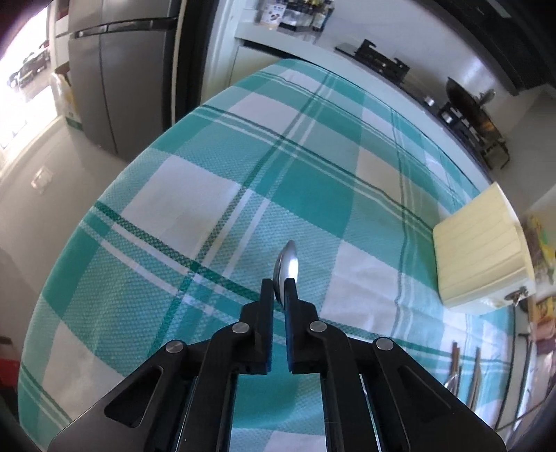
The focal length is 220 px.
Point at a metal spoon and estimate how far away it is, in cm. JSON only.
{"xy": [286, 267], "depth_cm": 12.7}
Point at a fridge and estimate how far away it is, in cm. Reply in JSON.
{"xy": [130, 107], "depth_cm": 60.1}
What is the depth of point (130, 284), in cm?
11.8
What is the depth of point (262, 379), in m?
0.116
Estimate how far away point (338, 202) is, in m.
0.208
